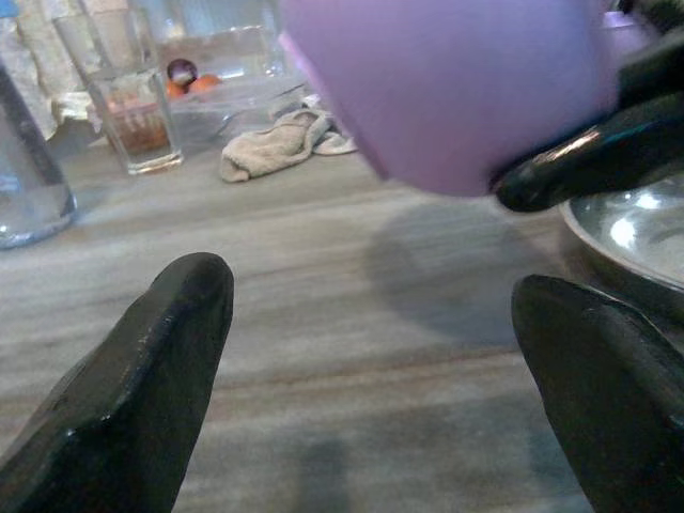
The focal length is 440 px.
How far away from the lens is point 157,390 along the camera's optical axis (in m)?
0.063

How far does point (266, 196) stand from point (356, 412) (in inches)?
9.02

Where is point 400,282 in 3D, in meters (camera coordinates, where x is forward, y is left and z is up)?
(0.224, -0.028, -0.014)

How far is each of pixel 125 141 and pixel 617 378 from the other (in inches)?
18.65

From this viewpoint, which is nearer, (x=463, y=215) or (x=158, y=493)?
(x=158, y=493)

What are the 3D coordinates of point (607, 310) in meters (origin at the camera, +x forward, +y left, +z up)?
(0.071, -0.043, -0.009)

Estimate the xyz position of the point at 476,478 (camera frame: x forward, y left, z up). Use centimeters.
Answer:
(13.2, -4.0, -6.8)

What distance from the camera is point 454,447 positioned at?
142 mm

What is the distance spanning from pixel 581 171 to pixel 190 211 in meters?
0.297

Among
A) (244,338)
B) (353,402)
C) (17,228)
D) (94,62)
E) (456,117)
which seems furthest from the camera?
(94,62)

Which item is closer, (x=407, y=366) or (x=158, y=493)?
(x=158, y=493)

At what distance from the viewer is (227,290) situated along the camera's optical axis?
0.309 feet

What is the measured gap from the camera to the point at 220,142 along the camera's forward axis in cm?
47.4

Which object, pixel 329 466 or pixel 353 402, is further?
pixel 353 402

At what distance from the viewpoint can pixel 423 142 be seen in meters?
0.129

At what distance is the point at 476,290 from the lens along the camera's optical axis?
0.686 feet

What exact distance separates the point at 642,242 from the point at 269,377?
190 mm

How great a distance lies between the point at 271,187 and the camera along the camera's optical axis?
365 millimetres

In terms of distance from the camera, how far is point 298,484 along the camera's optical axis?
0.458 feet

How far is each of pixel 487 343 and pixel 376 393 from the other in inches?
2.01

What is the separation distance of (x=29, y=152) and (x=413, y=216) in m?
0.291

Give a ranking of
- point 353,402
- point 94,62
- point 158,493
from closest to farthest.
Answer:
1. point 158,493
2. point 353,402
3. point 94,62

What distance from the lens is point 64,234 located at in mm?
344
